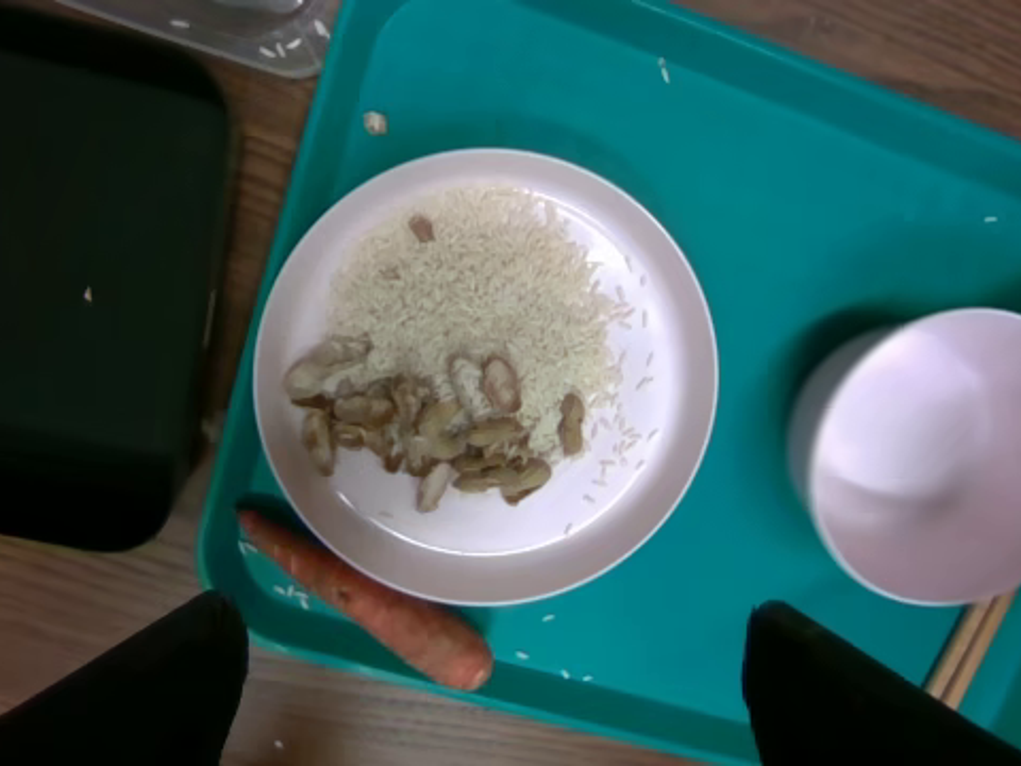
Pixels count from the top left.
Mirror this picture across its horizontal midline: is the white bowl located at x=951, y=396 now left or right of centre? right
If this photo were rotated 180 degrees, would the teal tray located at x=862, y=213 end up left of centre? yes
